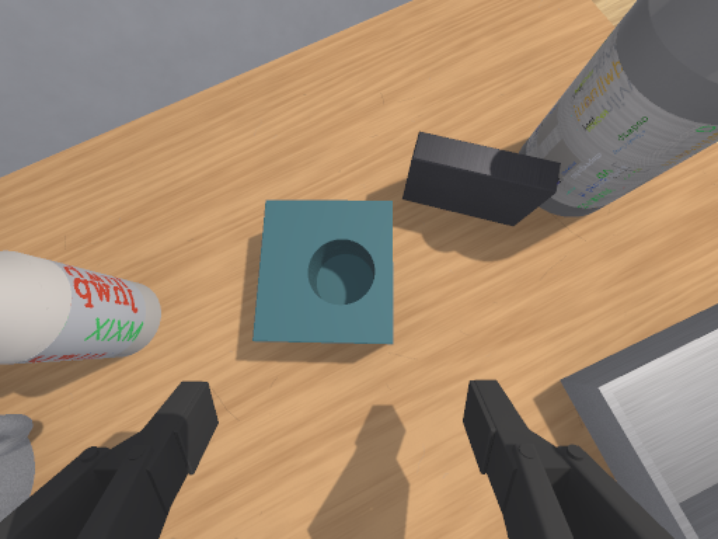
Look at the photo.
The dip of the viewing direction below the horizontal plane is 77 deg.
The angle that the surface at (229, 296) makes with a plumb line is 90 deg.
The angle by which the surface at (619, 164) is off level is 90 deg.
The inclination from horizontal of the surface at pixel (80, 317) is 90 deg.
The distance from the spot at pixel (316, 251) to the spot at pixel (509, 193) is 114 mm.
